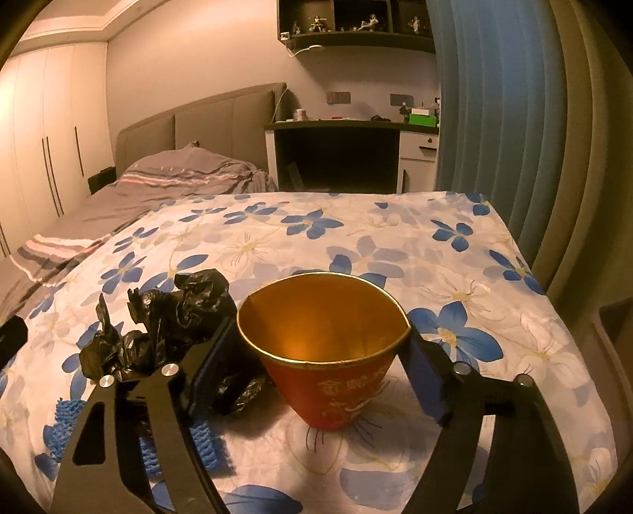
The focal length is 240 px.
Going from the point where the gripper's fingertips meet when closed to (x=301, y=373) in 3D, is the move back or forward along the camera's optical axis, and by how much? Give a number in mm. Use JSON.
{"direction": "back", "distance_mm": 44}

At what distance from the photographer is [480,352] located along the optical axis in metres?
0.165

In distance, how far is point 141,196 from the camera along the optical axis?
45.91 inches

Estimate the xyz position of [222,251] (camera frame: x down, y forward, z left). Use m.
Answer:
(-0.011, 0.329, 0.131)

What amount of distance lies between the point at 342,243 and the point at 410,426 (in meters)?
0.247

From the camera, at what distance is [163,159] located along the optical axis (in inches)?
55.23

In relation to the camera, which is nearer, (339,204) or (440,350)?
(440,350)

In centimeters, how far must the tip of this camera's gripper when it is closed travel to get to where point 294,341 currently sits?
1.6

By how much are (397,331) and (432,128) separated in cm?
126.3

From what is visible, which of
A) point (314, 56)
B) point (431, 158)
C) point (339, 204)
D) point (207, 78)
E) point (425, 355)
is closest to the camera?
point (425, 355)

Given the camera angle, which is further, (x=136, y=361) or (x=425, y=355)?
(x=136, y=361)

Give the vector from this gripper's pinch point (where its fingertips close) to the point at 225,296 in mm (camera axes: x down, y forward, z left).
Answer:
(-13, 16, 57)

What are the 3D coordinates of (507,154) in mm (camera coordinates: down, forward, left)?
(-275, 446, -503)

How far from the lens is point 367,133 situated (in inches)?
46.85

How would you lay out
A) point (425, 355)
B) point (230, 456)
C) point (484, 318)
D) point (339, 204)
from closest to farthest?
point (425, 355) → point (230, 456) → point (484, 318) → point (339, 204)

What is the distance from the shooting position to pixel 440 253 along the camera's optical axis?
30.1 cm

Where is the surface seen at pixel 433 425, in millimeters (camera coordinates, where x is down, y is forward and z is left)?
(111, 122, -79)

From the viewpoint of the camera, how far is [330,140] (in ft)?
4.393

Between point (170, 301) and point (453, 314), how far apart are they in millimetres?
240

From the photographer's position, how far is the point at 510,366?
14.4 centimetres

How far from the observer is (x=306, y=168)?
59.70 inches

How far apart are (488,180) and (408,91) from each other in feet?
4.057

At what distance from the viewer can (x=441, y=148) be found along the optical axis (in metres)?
0.967

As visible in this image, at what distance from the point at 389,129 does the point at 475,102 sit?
56.8 cm

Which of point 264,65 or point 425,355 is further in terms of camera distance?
point 264,65

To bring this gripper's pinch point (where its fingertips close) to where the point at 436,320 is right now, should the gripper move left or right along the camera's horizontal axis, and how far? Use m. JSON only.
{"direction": "right", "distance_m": 0.112}

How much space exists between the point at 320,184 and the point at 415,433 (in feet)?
5.065
